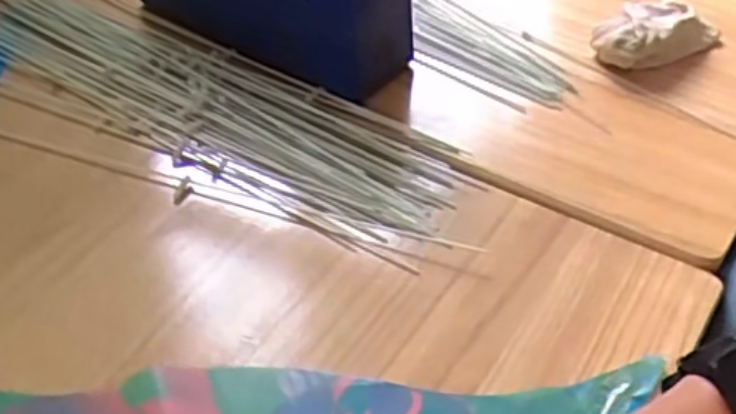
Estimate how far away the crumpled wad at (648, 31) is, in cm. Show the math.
Opposite edges: (593, 55), (717, 30)
True span ≈ 8.9 cm
Span in pixels = √((717 - 593)² + (55 - 30)²) = 126 px
Focal length ≈ 840 px
Distance from the camera = focal length · true span / span in pixels = 840 · 8.9 / 126 = 59.3 cm
